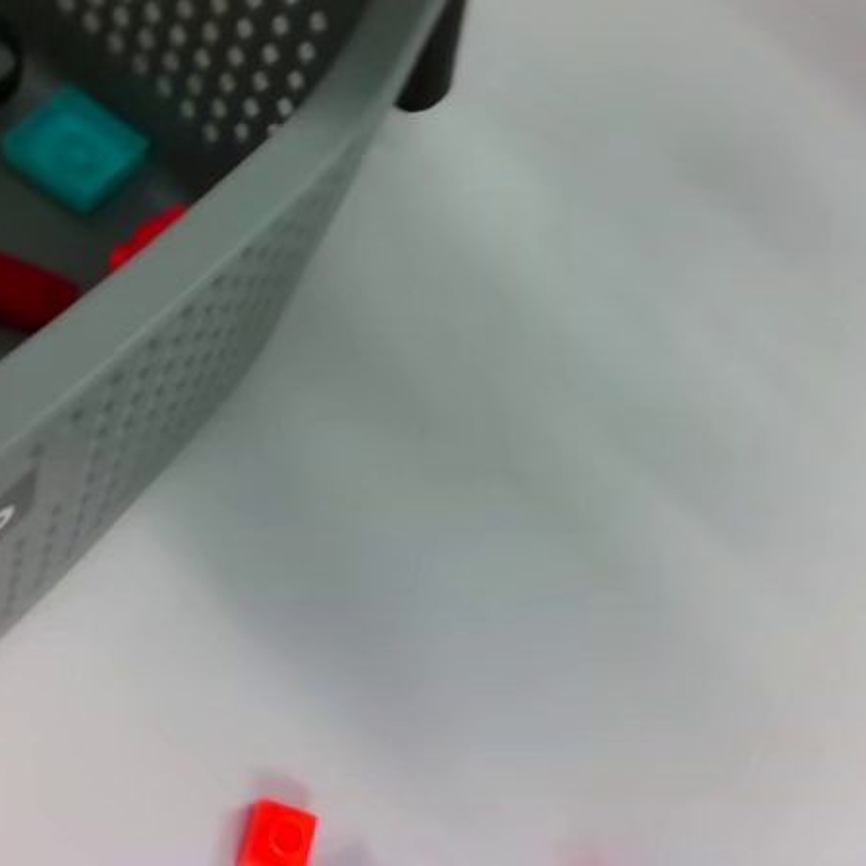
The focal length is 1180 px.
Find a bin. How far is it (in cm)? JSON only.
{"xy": [248, 325], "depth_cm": 28.8}
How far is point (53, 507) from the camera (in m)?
0.233
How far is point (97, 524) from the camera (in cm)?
28.5
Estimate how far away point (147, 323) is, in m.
0.174
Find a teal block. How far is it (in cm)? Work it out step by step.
Position in the image: (76, 149)
Edges: (27, 116), (120, 183)
Span in the image = sqrt((120 - 27)^2 + (183 - 116)^2) = 115 px
Real span ≈ 3.4 cm
Distance from the camera = focal length * real span / span in the image = 1180 * 3.4 / 115 = 34.9 cm
